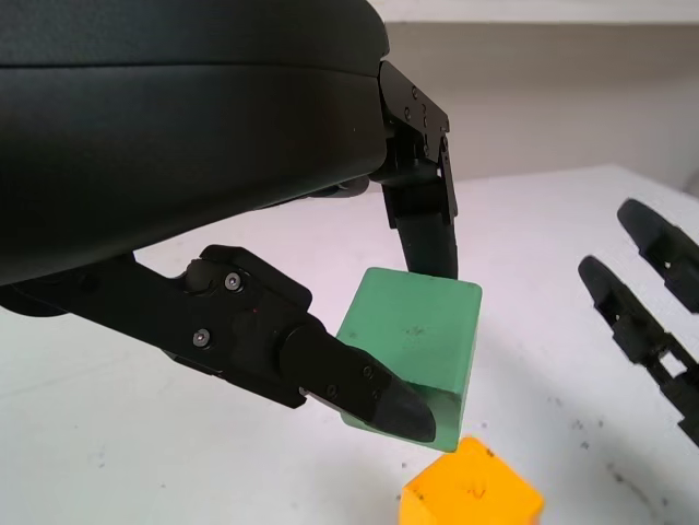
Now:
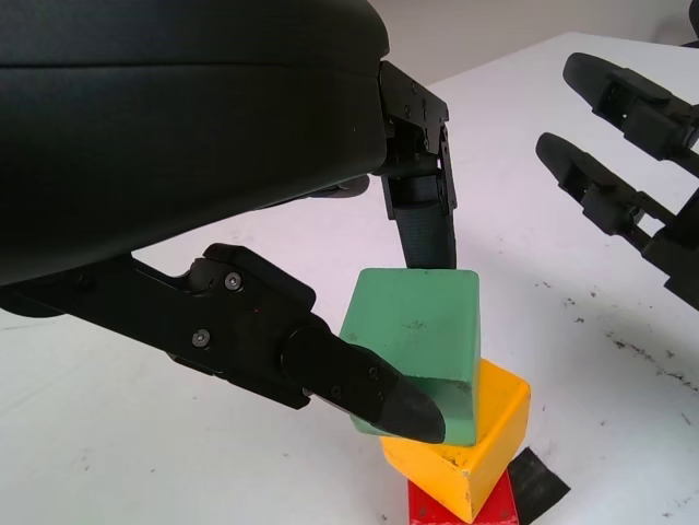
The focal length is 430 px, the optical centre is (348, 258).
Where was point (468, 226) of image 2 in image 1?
[488, 325]
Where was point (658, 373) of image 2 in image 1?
[650, 517]
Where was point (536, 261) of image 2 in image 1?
[551, 376]
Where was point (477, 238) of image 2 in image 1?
[499, 340]
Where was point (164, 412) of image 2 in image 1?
[178, 431]
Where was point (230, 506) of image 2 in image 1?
out of view
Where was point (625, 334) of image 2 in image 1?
[625, 469]
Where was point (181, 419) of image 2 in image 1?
[193, 442]
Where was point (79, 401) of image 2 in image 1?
[99, 399]
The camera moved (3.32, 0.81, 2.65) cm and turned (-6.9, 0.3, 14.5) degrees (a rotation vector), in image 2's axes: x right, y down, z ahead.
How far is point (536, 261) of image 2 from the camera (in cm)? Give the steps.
Same point in image 1: (551, 376)
Lens distortion: small
With the camera's turn undone = (551, 376) rotated by (6.9, -0.3, -14.5) degrees = (561, 270)
Parallax in x = 561 - 536 = 25 px
Pixels from centre = 561 - 348 = 213 px
Depth = (focal length * move right - pixels from centre * move ahead) / parallax = (430 * 3.32 - 213 * 2.65) / 25 = (1427.6 - 564.45) / 25 = 863.15 / 25 = 34.5 cm
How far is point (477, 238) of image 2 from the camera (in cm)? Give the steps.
Same point in image 1: (499, 340)
Lens distortion: small
With the camera's turn undone = (499, 340) rotated by (6.9, -0.3, -14.5) degrees = (504, 248)
Parallax in x = 504 - 477 = 27 px
Pixels from centre = 504 - 348 = 156 px
Depth = (focal length * move right - pixels from centre * move ahead) / parallax = (430 * 3.32 - 156 * 2.65) / 27 = (1427.6 - 413.4) / 27 = 1014.2 / 27 = 37.6 cm
